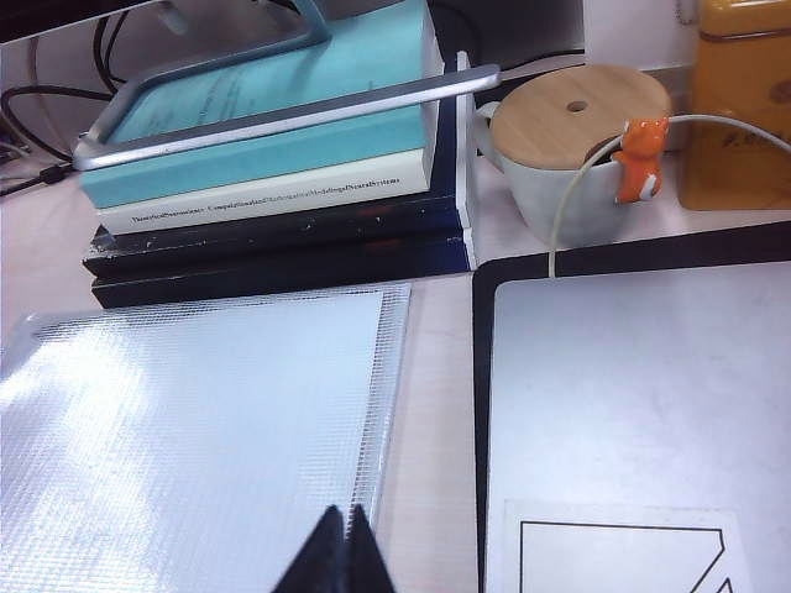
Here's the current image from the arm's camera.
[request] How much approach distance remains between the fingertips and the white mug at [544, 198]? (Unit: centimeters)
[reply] ~25.9 centimeters
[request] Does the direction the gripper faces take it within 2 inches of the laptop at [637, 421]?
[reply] No
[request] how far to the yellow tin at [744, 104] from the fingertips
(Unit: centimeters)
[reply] ~32.2 centimeters
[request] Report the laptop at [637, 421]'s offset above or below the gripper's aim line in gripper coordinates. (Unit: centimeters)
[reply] 10.1 centimeters down
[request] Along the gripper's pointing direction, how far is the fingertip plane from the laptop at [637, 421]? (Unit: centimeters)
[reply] ~12.8 centimeters
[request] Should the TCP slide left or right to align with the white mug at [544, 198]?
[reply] Right
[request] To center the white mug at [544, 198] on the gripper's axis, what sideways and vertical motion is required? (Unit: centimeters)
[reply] 8.9 centimeters to the right, 4.6 centimeters down
